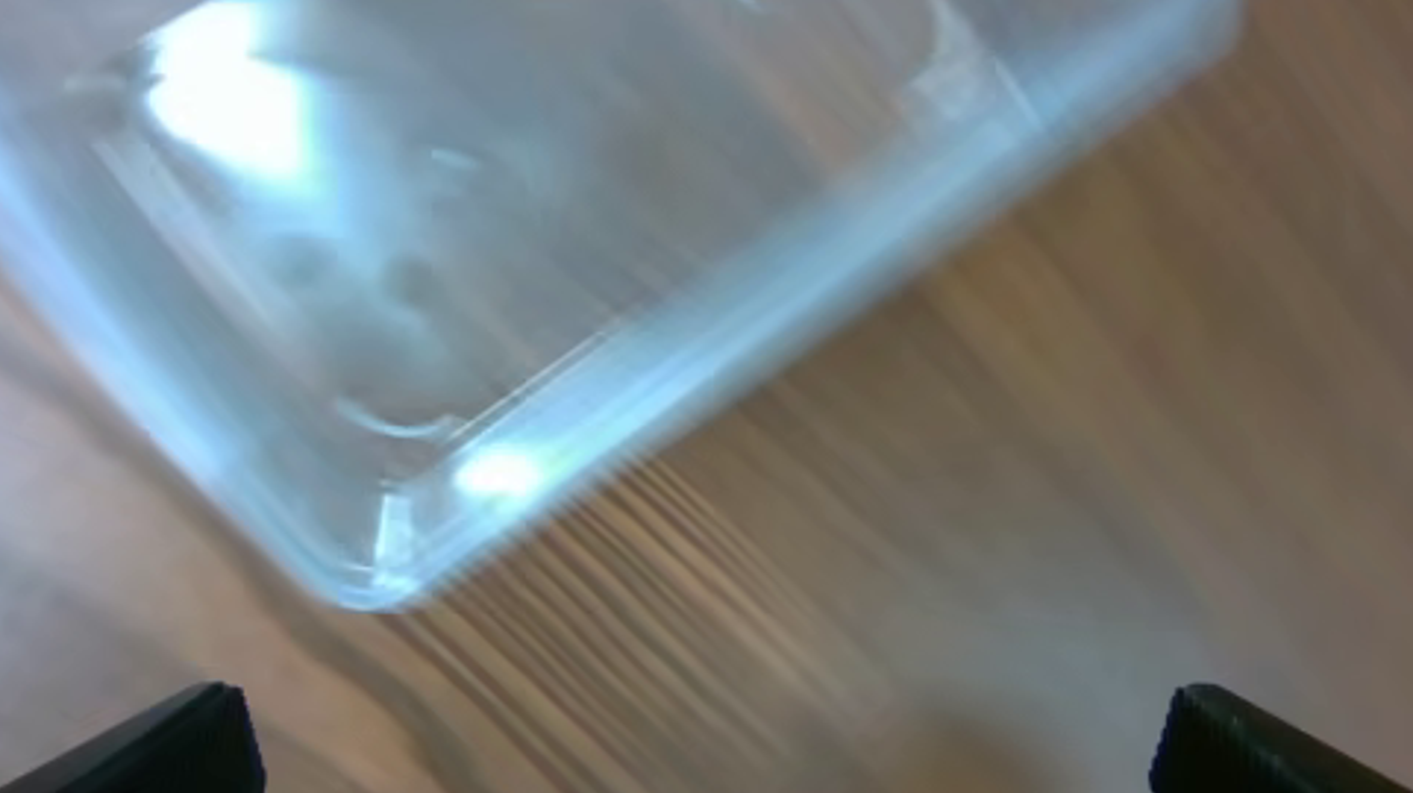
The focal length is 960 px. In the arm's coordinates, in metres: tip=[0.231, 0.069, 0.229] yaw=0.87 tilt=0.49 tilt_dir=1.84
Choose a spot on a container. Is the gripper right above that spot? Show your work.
Container: pixel (436, 151)
Spot straight below the gripper: (508, 452)
Offset right in the picture: about -0.023 m
Offset up in the picture: about 0.102 m
Picture right, in the arm's axes = (cos(yaw), sin(yaw)) = (cos(0.87), sin(0.87)) = (0.645, 0.764)
Picture up, in the arm's axes = (-sin(yaw), cos(yaw)) = (-0.764, 0.645)
Move = offset right * picture right + offset up * picture up = -0.023 * (0.645, 0.764) + 0.102 * (-0.764, 0.645) = (-0.093, 0.048) m
New position = tip + move = (0.231, 0.069) + (-0.093, 0.048) = (0.138, 0.117) m
Distance to move = sqrt((-0.093)^2 + 0.048^2) = 0.105 m
Lined up (within 0.02 m)? 0.105 >= 0.02, so no
